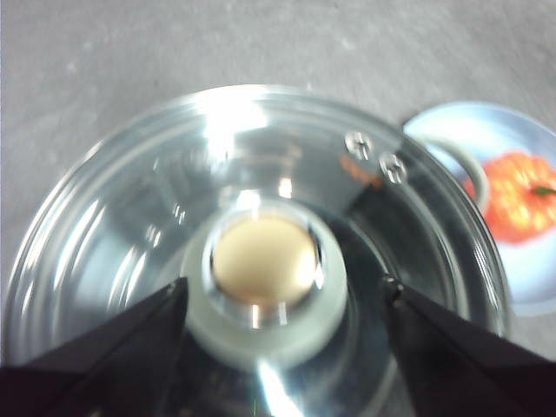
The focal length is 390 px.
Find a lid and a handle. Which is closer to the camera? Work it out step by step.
Lid: pixel (267, 230), depth ≈ 14.7 cm
Handle: pixel (466, 160), depth ≈ 24.8 cm
Comparison: 14.7 < 24.8
Answer: lid
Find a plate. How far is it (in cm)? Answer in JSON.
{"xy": [487, 129], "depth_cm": 39.3}
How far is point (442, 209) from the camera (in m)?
0.22
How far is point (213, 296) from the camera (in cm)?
13.2
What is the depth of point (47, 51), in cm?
41.4
